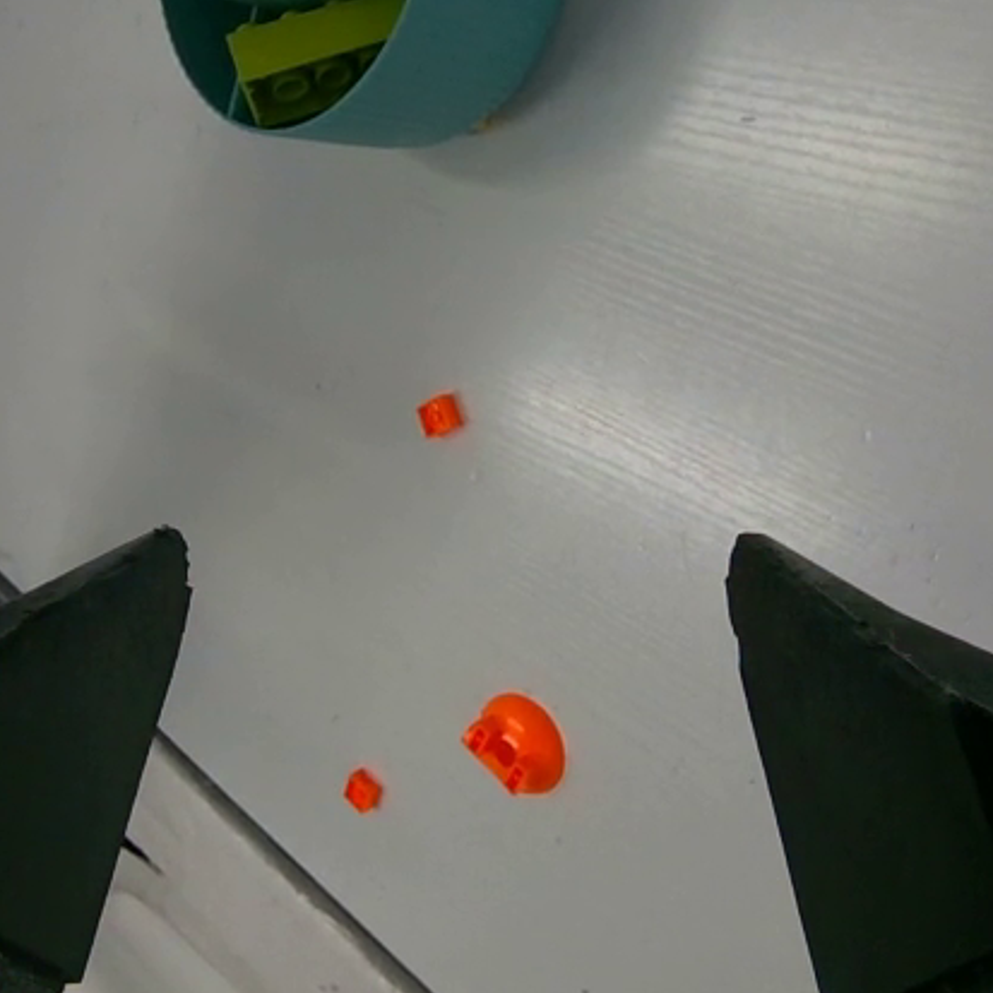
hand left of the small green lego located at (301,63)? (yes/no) No
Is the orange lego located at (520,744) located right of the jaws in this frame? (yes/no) Yes
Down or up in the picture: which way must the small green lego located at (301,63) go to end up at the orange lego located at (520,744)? Down
